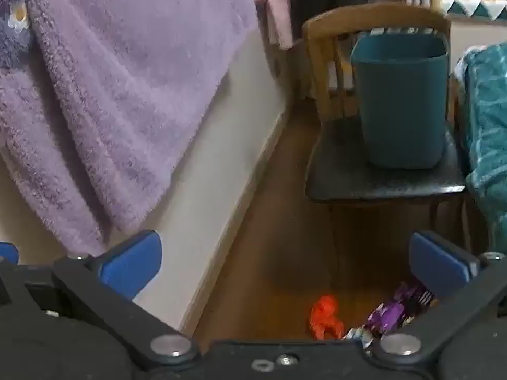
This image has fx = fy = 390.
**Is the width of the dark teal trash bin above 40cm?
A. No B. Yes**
A

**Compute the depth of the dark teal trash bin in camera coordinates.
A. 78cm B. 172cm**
A

